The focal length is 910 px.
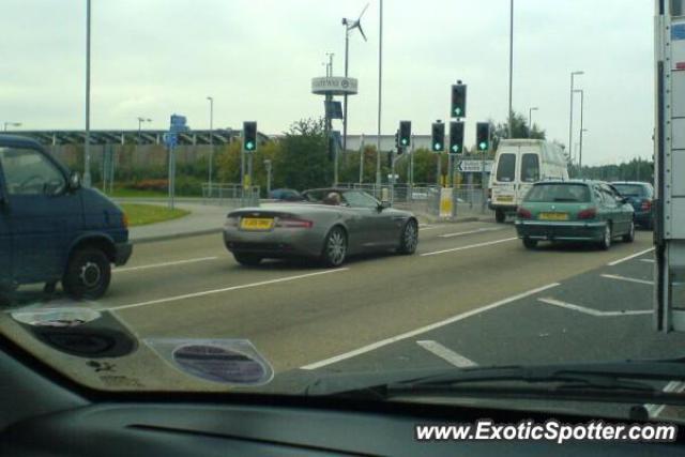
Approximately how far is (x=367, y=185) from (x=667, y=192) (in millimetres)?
39681

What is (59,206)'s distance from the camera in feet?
29.8

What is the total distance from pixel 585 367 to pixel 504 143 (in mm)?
29758

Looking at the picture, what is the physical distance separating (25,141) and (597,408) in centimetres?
748

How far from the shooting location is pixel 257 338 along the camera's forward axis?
288 inches

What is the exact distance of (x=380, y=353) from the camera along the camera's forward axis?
6914 mm

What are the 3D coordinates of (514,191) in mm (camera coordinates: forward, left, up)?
(31156, -5897, 1286)

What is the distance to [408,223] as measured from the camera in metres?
16.2

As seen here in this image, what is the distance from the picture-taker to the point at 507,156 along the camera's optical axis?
31859mm

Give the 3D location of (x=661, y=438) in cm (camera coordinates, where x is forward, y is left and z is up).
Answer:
(209, -73, -48)

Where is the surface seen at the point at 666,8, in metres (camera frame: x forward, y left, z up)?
(6.04, -2.15, 1.47)

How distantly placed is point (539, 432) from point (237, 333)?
5.48 meters

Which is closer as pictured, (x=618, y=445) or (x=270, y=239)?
(x=618, y=445)

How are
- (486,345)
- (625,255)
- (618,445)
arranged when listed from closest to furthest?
(618,445) < (486,345) < (625,255)

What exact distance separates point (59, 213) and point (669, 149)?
19.3 feet

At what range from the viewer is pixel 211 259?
50.2 feet

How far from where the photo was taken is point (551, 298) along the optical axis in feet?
34.8

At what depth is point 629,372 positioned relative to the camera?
2881mm

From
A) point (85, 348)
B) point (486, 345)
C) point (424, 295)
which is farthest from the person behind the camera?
point (424, 295)

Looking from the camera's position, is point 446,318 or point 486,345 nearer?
point 486,345

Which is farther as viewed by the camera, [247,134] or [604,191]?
[247,134]

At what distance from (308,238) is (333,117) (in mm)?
43726

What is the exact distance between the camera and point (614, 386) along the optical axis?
2576 mm
